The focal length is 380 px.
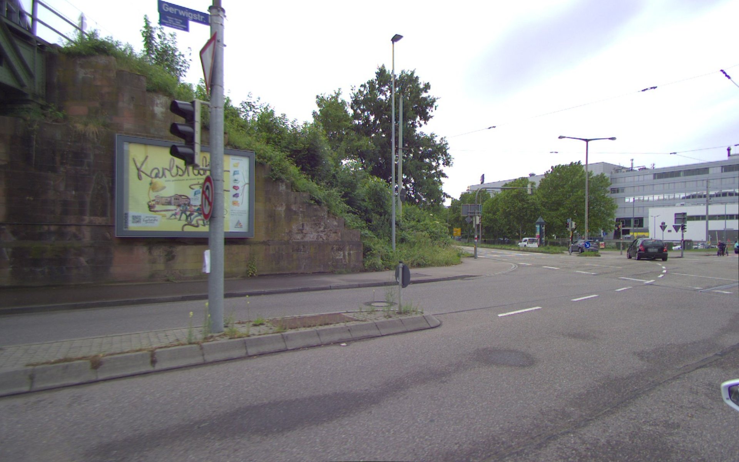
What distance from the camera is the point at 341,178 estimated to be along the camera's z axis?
61.0 ft

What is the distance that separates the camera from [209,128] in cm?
500

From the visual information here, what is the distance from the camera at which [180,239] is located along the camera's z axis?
11.9m

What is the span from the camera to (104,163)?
10795 millimetres

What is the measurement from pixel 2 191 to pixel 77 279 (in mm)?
2706

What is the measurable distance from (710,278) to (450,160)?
36.5 metres

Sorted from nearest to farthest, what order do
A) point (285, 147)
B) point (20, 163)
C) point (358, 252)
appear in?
point (20, 163)
point (358, 252)
point (285, 147)

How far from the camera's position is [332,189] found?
15369 mm

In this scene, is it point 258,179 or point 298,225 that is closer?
point 258,179

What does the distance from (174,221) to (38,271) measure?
3.45 metres

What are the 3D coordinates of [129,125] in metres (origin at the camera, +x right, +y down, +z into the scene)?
(-7.13, -3.07, 11.14)

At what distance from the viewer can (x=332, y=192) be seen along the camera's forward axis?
51.9 ft

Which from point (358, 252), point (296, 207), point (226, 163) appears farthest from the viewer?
point (358, 252)

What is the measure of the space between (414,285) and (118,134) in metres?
9.44

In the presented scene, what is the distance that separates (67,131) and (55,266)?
350 centimetres

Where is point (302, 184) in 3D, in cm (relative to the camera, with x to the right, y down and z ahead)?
(-270, -184, 1466)

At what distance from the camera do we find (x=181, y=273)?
466 inches

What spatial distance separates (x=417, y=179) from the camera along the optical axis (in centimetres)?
4113

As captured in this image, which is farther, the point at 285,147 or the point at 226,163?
the point at 285,147

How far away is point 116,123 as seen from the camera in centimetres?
1100

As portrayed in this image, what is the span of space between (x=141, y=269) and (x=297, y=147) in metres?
8.30

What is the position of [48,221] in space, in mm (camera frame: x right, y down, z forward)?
(-8640, -303, 10119)

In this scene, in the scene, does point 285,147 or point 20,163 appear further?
point 285,147
